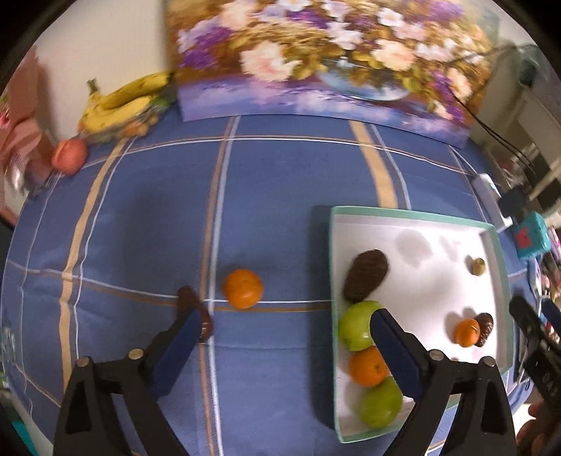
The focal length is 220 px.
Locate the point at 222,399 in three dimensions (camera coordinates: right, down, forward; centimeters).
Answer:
(-5.8, 14.5, 16.0)

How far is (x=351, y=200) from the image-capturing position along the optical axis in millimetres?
244

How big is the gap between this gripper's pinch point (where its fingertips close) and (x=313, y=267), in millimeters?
92

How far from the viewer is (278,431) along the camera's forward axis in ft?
0.491

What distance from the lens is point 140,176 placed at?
9.90 inches

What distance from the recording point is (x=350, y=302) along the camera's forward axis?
201 millimetres

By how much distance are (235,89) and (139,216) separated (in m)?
0.240

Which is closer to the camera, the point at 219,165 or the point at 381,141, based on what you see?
the point at 219,165

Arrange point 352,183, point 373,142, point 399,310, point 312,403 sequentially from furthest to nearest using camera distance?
point 373,142, point 352,183, point 399,310, point 312,403

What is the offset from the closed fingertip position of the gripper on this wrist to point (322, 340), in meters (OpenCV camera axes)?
(0.037, 0.055, 0.058)

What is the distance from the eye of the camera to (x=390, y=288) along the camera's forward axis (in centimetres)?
20.8

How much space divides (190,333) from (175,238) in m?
0.157

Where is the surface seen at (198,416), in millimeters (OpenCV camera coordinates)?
(-83, 166, 150)

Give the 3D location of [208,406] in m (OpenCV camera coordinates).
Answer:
(-0.072, 0.154, 0.156)

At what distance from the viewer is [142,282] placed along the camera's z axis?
19.8 centimetres

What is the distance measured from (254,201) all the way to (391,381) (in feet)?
0.782

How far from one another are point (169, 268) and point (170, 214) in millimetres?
68

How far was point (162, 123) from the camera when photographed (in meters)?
0.305

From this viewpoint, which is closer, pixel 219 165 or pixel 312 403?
pixel 312 403

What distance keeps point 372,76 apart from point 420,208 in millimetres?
228

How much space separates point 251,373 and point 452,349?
23.6 cm

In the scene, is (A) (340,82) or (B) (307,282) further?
(A) (340,82)

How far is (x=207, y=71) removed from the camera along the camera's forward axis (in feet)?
0.770

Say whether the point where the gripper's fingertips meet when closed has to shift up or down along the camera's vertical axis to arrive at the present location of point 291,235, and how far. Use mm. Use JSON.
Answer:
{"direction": "up", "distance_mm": 47}

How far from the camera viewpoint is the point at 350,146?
0.285 meters

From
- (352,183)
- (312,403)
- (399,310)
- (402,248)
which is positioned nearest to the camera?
(312,403)

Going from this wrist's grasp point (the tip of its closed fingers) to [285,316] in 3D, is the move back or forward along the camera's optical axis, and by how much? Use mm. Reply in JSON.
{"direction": "forward", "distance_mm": 66}
